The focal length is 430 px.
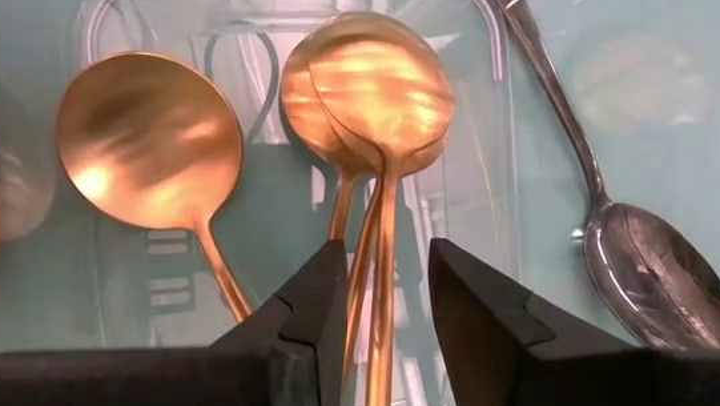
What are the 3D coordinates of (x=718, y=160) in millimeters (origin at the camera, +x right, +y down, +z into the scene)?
(153, -18, 190)

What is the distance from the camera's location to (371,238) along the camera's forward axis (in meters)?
0.125

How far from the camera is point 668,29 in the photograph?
183 millimetres

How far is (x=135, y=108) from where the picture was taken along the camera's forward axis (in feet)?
0.388

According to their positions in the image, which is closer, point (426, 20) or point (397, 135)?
point (397, 135)

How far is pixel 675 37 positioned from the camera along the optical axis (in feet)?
0.604

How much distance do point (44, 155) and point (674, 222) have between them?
238 millimetres

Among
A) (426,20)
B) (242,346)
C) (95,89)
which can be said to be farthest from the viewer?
(426,20)

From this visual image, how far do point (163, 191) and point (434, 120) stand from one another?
0.086 meters

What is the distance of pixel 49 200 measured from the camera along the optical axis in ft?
0.426

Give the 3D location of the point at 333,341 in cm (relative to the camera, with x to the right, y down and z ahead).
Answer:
(-0.5, 2.7, 8.4)

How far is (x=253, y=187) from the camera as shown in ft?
0.472

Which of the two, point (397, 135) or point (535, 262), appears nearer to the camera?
point (397, 135)

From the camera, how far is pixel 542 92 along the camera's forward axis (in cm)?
16.9

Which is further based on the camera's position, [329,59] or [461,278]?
[329,59]

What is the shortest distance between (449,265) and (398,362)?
0.266 ft

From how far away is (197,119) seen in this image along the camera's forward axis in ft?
0.407

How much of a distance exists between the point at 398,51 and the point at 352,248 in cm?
6.6

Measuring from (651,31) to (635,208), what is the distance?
0.074 m

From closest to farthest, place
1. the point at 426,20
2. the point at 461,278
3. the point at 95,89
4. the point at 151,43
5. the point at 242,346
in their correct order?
the point at 242,346 → the point at 461,278 → the point at 95,89 → the point at 151,43 → the point at 426,20

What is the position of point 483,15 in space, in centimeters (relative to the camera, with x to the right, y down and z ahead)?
(4.6, -7.0, 16.2)

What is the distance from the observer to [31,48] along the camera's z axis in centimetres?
12.7

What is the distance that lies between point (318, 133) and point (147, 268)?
0.071 metres
